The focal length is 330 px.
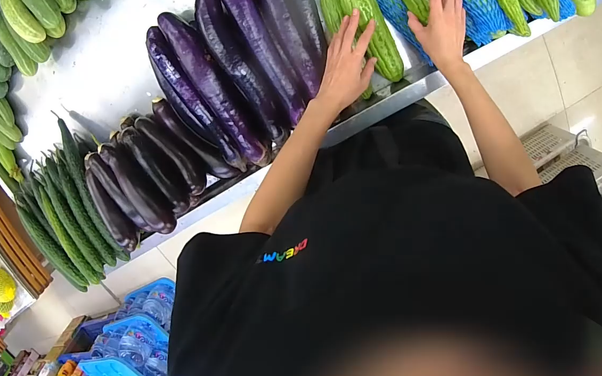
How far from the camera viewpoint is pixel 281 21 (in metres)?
0.509

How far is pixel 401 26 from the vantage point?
1.698ft

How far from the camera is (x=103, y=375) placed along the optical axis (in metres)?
1.650

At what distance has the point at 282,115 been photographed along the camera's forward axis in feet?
1.923

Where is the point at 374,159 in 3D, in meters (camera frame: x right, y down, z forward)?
(0.110, -0.043, 0.485)

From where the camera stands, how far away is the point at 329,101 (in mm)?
495

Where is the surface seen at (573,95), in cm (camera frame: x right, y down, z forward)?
(139.2, -45.3, 119.0)

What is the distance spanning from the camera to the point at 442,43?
420 mm

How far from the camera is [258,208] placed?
1.460 ft

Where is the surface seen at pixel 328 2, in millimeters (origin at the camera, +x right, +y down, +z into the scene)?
(47, -327, 511)

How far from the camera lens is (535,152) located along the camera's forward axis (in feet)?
3.747

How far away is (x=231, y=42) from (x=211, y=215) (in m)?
0.400

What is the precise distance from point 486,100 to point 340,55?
24.0 cm

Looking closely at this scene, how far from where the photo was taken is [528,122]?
1264 millimetres
